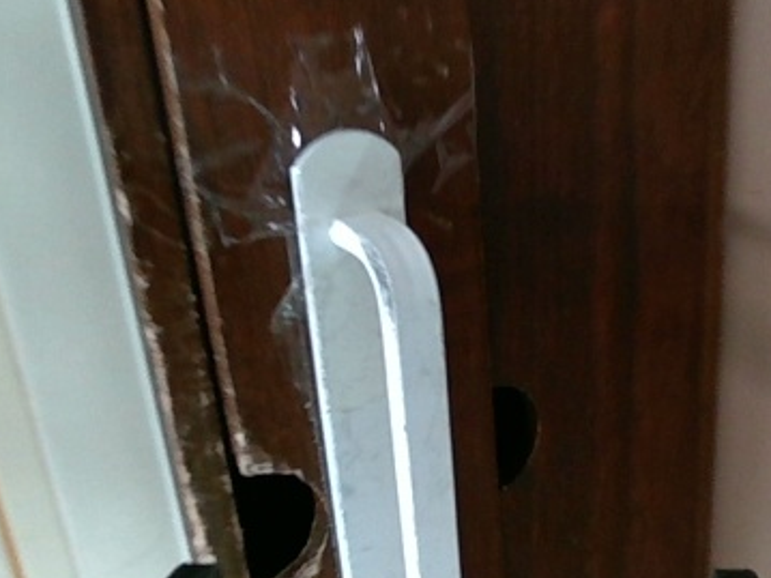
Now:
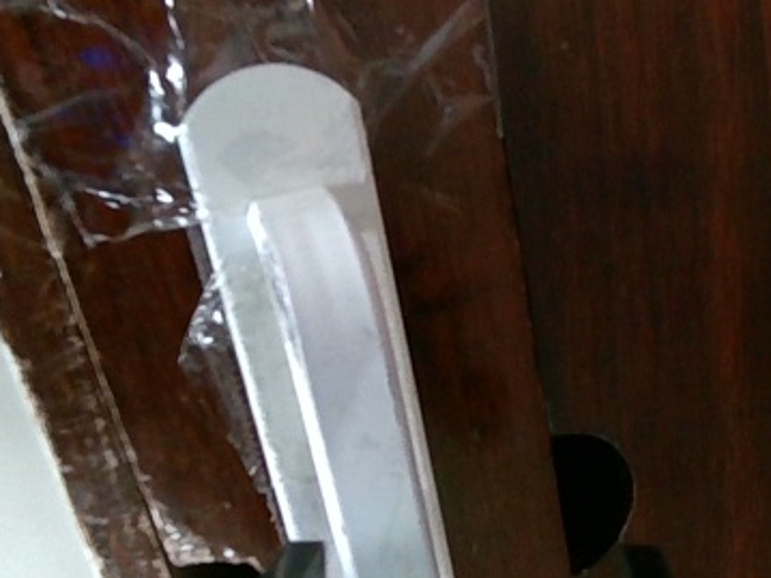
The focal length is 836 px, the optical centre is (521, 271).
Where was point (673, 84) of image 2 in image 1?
[578, 149]
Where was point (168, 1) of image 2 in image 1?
[292, 87]
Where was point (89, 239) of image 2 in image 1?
[225, 240]
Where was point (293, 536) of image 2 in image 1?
[330, 453]
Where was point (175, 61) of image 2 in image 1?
[293, 126]
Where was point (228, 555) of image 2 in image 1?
[283, 468]
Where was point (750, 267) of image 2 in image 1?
[618, 272]
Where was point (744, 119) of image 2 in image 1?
[619, 173]
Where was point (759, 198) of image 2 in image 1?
[625, 226]
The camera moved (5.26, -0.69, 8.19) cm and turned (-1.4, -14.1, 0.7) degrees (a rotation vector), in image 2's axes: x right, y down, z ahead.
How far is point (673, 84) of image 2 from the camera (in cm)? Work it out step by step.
In image 1: (578, 149)
Lens distortion: small
With the camera's turn undone = (578, 149) rotated by (1.4, 14.1, -0.7) degrees = (792, 119)
Shift in x = 792 − 673 = 119 px
Pixels from centre = 792 − 521 = 271 px
Depth = (focal length × move right − pixels from centre × move ahead) ÷ shift = (836 × 5.26 − 271 × 8.19) ÷ 119 = (4397.36 − 2219.49) ÷ 119 = 2177.87 ÷ 119 = 18.3 cm
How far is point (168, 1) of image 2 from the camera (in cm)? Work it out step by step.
In image 1: (292, 87)
Lens distortion: small
With the camera's turn undone = (292, 87) rotated by (1.4, 14.1, -0.7) degrees = (500, 74)
Shift in x = 500 − 168 = 332 px
Pixels from centre = 500 − 521 = -21 px
Depth = (focal length × move right − pixels from centre × move ahead) ÷ shift = (836 × 5.26 − (-21) × 8.19) ÷ 332 = (4397.36 − (-171.99)) ÷ 332 = 4569.35 ÷ 332 = 13.8 cm
